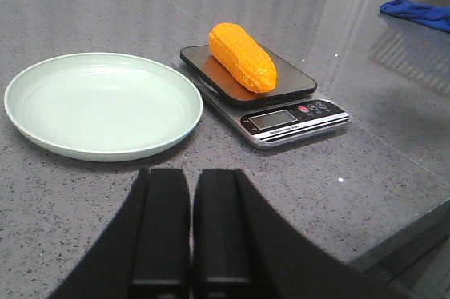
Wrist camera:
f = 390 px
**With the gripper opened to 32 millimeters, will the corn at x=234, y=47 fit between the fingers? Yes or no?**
No

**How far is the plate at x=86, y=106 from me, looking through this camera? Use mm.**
421 millimeters

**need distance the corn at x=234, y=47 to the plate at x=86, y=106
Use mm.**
180 millimeters

